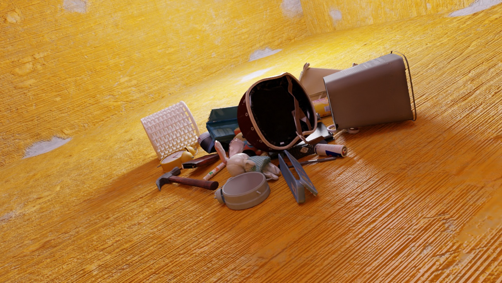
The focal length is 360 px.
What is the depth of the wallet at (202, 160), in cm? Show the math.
Edges: (183, 168), (218, 155)
Real size across the line of sight ≈ 13.1 cm
Size in the image = √((218 - 183)² + (168 - 155)²) = 37 px
Distance = focal length · real size / size in the image = 360 · 13.1 / 37 = 127.5 cm
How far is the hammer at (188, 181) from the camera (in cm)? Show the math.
Edges: (155, 182), (217, 182)
Real size across the line of sight ≈ 19.6 cm
Size in the image = 217 - 155 = 62 px
Distance = focal length · real size / size in the image = 360 · 19.6 / 62 = 113.8 cm
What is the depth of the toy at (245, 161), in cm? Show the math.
Edges: (214, 141), (278, 178)
Real size across the line of sight ≈ 21.2 cm
Size in the image = √((278 - 214)² + (178 - 141)²) = 74 px
Distance = focal length · real size / size in the image = 360 · 21.2 / 74 = 103.1 cm
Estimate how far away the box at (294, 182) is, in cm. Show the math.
Edges: (279, 153), (305, 200)
Real size across the line of sight ≈ 13.6 cm
Size in the image = √((305 - 279)² + (200 - 153)²) = 54 px
Distance = focal length · real size / size in the image = 360 · 13.6 / 54 = 90.7 cm
